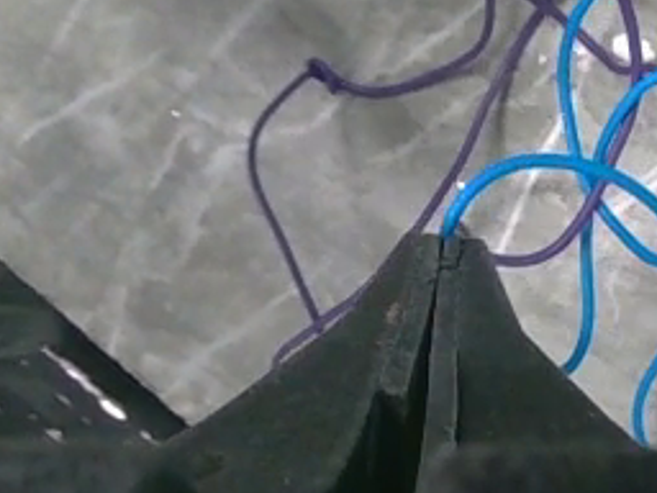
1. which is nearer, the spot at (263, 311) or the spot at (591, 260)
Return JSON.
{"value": "spot at (591, 260)"}
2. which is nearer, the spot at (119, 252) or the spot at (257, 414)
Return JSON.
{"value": "spot at (257, 414)"}
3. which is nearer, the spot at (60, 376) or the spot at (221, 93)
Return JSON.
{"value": "spot at (221, 93)"}
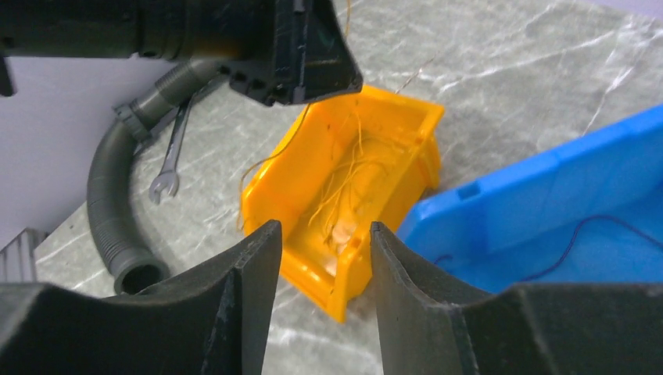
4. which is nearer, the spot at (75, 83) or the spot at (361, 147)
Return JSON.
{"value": "spot at (361, 147)"}
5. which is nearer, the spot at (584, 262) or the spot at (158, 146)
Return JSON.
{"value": "spot at (584, 262)"}
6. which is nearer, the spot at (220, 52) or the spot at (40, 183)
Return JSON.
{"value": "spot at (220, 52)"}
